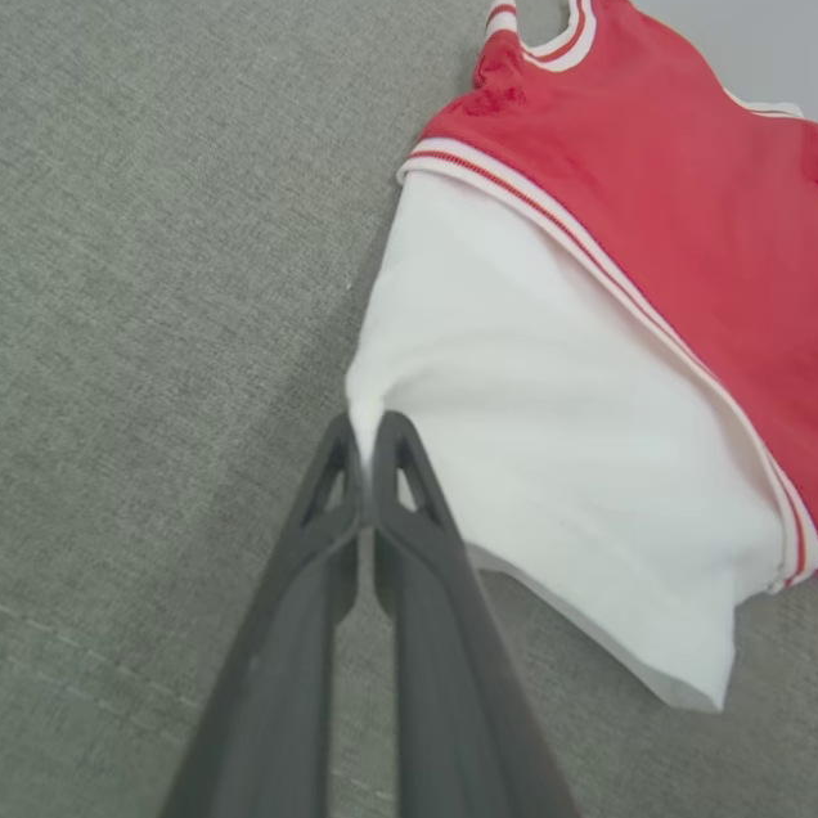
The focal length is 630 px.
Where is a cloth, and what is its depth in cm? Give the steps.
Location: (610, 489)
Edge pixels: (378, 275), (733, 607)
Span in pixels = sqrt((733 - 378)^2 + (607 - 275)^2) = 486 px
Physical span ≈ 11.5 cm
Distance = focal length * physical span / span in pixels = 630 * 11.5 / 486 = 14.9 cm
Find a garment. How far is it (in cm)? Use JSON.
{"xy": [696, 193], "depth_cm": 21.3}
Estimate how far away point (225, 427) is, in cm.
13.3
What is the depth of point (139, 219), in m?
0.141
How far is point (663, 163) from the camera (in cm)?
21.2
